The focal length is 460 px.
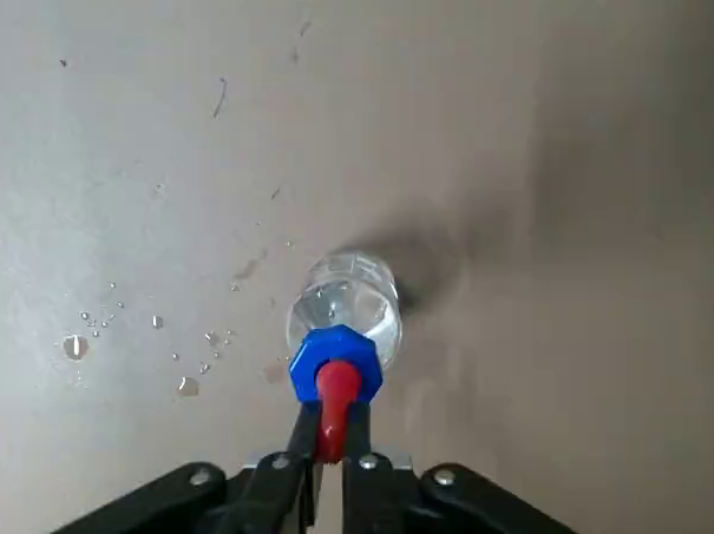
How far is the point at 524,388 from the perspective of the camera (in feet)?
0.951

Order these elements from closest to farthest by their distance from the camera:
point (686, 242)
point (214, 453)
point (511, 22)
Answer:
1. point (511, 22)
2. point (686, 242)
3. point (214, 453)

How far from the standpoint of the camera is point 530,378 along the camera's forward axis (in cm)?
28.8

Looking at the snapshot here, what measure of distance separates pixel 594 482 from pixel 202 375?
27.2cm

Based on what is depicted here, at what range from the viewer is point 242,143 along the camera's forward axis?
0.254 meters

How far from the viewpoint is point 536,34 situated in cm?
23.6

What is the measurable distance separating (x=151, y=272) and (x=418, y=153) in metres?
0.172

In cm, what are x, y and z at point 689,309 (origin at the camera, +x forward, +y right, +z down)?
(27.4, 20.3, 2.6)

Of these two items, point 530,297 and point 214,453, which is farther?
point 214,453

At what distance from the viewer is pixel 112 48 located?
242 millimetres

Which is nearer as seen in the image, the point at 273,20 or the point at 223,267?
the point at 273,20

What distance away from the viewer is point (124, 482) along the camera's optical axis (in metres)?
0.315

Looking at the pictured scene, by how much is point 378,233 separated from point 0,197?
0.720 ft

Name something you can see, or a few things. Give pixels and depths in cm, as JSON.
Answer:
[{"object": "blue cap", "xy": [305, 367], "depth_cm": 17.0}]

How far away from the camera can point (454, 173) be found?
10.07 inches

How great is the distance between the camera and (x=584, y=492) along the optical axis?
309mm

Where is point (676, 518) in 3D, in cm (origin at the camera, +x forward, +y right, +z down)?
(31.3, 22.2, 17.5)

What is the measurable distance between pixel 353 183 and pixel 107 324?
17.6cm
